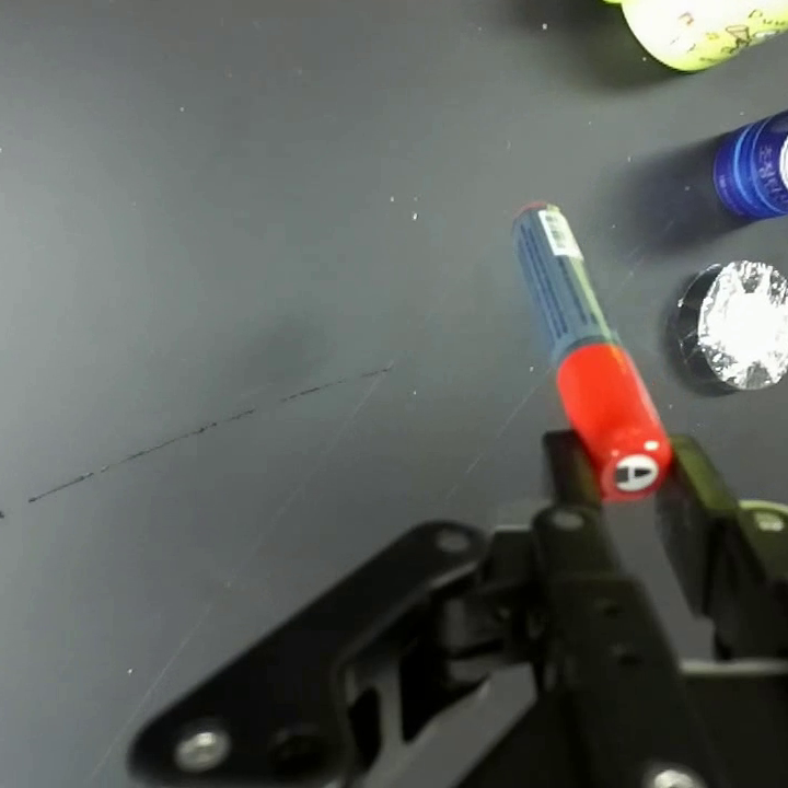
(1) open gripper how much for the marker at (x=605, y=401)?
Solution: about 0.6 in
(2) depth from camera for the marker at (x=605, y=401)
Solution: about 6.5 in
